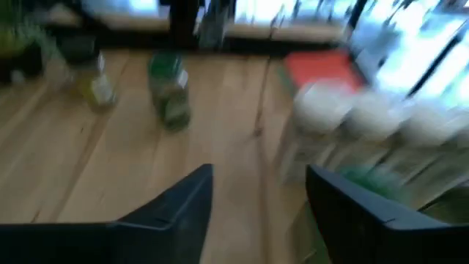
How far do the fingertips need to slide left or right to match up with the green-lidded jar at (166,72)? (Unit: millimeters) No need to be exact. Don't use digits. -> Left ninety-eight millimetres.
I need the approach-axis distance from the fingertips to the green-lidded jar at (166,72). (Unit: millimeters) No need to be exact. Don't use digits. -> One hundred ninety-nine millimetres.
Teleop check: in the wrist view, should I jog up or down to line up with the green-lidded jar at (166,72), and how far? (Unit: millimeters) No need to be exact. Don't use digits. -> Up twenty-three millimetres.
